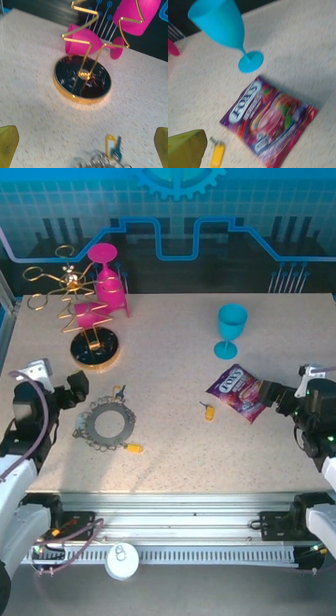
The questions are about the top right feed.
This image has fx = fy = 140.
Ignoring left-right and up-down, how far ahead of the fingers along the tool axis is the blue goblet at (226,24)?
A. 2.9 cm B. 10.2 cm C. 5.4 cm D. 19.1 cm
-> D
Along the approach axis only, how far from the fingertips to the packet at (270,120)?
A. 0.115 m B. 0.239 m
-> A
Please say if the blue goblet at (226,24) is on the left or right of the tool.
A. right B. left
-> B
